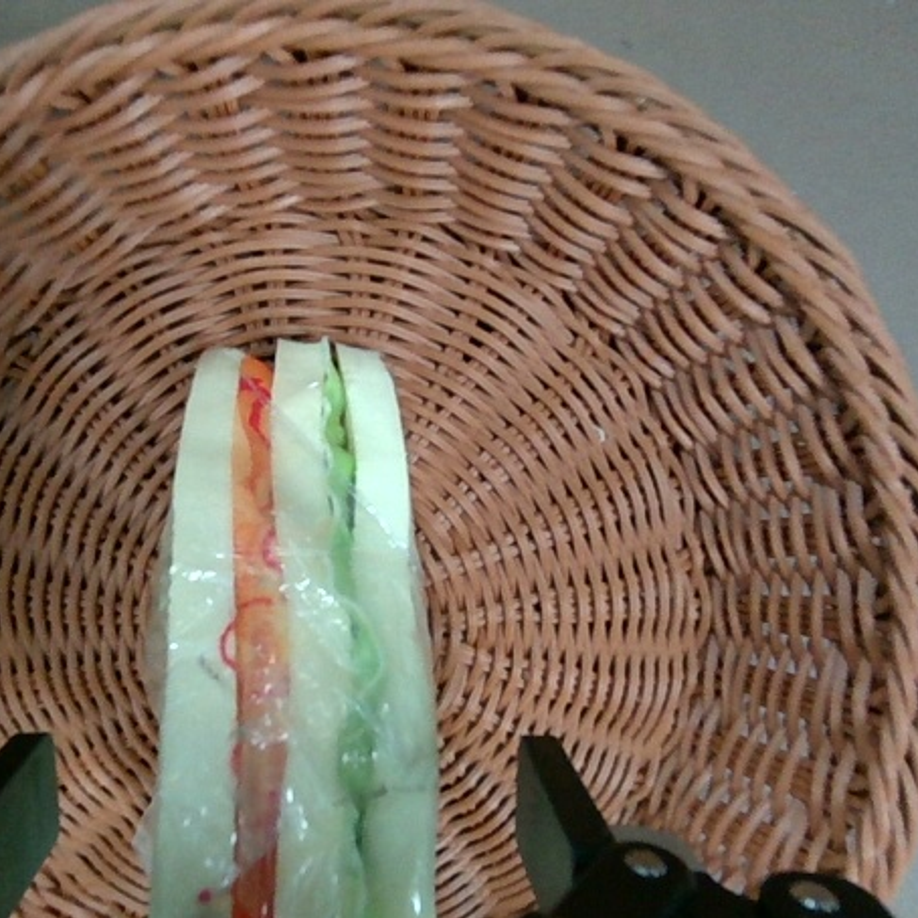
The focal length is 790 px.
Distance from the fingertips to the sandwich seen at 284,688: thirty-two millimetres.
